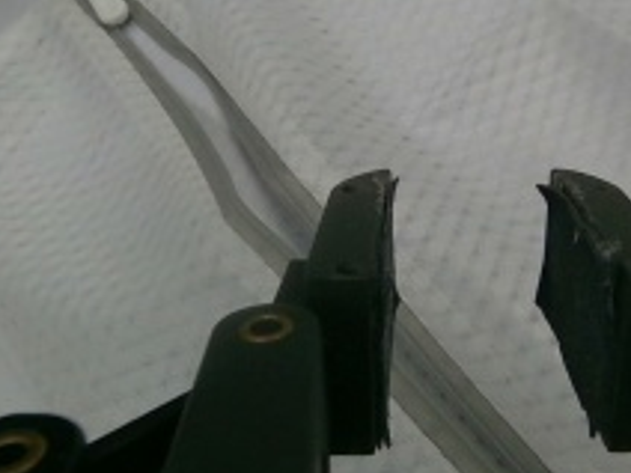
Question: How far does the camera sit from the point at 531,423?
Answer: 14.1 cm

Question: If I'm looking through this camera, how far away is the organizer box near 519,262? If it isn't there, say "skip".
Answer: skip

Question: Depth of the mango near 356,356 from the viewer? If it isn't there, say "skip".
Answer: skip

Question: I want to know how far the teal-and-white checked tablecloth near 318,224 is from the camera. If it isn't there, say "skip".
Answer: skip

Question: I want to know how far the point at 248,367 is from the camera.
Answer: 6.6 cm

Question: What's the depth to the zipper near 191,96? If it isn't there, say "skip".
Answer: 21.7 cm

